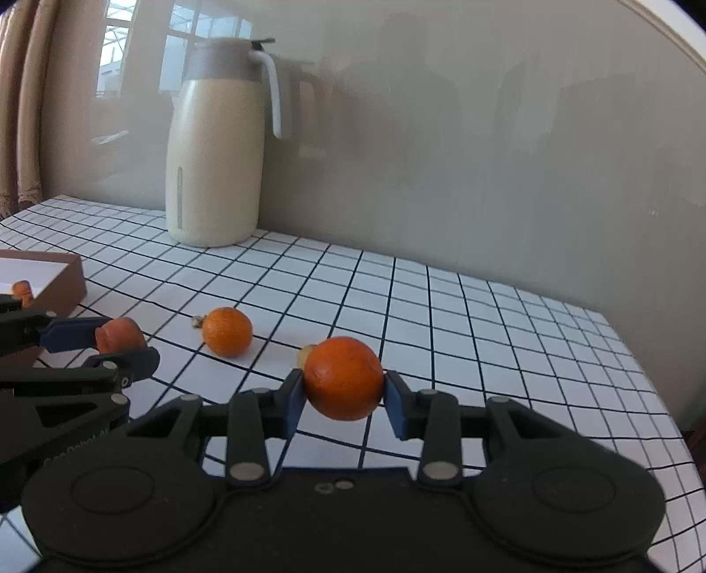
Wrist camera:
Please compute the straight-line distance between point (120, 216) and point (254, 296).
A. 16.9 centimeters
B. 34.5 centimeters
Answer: B
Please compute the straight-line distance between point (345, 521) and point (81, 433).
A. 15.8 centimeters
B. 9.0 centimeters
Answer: B
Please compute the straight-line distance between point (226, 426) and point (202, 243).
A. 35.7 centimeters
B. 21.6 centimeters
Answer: A
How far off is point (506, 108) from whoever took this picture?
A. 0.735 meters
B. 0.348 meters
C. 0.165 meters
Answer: B
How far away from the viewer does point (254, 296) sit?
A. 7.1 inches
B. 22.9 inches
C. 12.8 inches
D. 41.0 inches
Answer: C
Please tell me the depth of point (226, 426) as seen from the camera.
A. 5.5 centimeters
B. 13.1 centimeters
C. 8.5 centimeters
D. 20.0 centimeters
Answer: C
